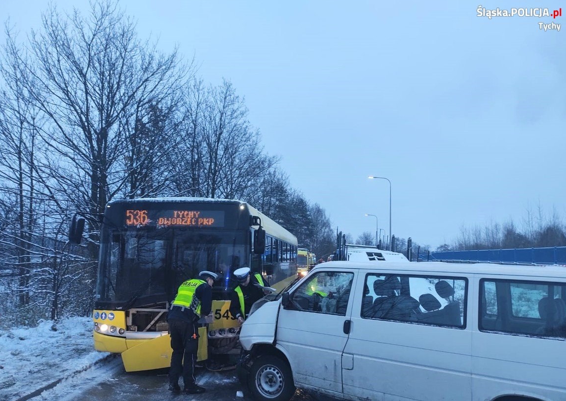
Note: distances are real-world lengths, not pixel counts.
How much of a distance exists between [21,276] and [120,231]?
29.6 ft

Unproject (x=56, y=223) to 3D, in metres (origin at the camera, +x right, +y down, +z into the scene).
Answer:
(-7.88, 0.82, 15.30)

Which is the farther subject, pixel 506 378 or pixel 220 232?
pixel 220 232

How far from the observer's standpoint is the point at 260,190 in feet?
133

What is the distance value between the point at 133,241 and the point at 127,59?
37.9 feet

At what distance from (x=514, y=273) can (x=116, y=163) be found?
14.9 m

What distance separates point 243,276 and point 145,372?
253 cm

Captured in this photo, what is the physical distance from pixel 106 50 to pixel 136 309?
502 inches

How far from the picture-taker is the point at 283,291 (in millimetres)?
6331

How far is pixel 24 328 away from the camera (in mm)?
10221

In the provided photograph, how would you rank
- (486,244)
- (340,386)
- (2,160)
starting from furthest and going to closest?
(486,244)
(2,160)
(340,386)

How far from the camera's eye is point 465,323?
479 cm

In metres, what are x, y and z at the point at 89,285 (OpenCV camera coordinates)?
(-6.62, 2.91, 15.06)

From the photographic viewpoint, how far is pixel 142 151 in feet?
56.6

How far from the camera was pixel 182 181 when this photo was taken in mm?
20673

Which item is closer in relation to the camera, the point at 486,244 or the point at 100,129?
the point at 100,129

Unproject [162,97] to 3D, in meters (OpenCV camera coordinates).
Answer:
(-4.94, -4.20, 18.03)

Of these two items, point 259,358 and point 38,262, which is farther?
point 38,262

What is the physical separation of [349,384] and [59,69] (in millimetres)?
15817

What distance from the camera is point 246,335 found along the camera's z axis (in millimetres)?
6315

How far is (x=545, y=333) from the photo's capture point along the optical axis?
4402mm

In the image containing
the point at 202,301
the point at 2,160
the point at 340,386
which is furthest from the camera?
the point at 2,160

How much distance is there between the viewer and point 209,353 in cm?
744
